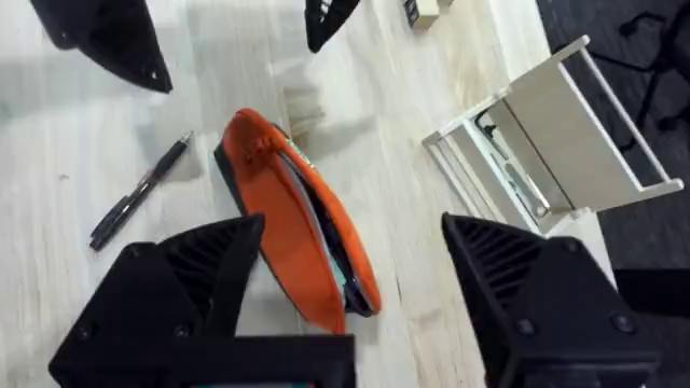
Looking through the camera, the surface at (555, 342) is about 4 inches away.
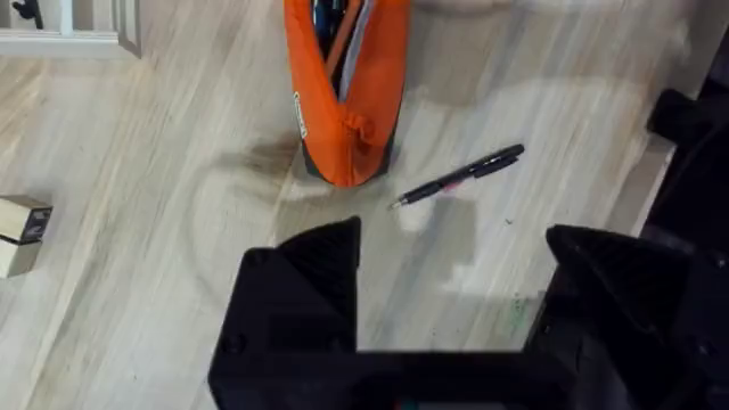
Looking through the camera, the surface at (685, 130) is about 16 inches away.
